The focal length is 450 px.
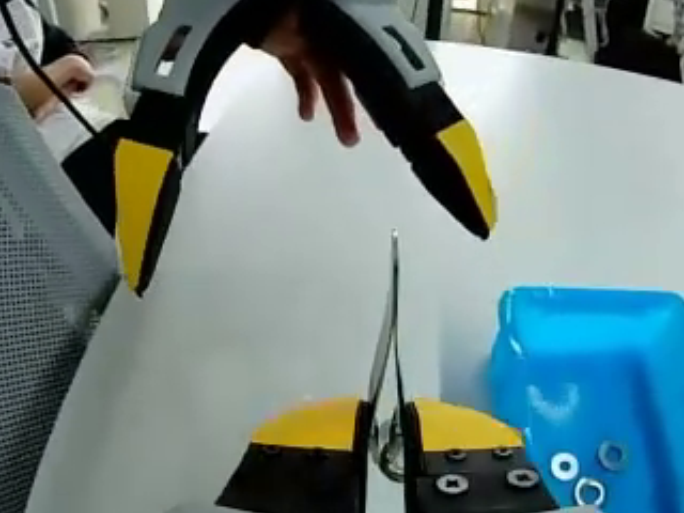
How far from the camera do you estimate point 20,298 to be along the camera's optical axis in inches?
9.06

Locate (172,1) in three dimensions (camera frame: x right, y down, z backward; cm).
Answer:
(-7.1, -9.9, -15.1)

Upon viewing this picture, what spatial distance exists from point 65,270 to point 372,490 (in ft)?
0.762

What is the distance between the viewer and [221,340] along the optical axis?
262 mm

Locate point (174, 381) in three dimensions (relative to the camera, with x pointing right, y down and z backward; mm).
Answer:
(-96, 73, -241)

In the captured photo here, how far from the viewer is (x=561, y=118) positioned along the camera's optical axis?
47.2 centimetres

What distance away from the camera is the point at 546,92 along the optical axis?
523mm

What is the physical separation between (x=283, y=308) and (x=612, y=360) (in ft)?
0.684

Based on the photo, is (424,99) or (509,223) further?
(509,223)

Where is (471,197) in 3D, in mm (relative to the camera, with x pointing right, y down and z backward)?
(53, -24, -179)

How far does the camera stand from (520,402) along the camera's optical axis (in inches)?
7.12

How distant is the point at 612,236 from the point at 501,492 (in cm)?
32.9

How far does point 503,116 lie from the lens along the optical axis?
1.537 feet

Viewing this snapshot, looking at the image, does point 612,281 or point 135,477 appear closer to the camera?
point 135,477

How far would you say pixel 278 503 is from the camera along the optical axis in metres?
0.070

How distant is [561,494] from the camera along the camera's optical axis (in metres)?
0.186

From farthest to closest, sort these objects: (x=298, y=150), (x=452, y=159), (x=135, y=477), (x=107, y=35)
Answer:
(x=107, y=35)
(x=298, y=150)
(x=135, y=477)
(x=452, y=159)

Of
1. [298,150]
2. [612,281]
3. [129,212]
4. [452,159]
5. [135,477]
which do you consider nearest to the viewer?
[129,212]

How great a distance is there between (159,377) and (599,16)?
239.4cm

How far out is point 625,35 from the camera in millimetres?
1693

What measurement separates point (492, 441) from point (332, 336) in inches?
7.21

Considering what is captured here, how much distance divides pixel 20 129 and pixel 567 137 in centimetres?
50.4

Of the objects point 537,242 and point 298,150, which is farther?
point 298,150
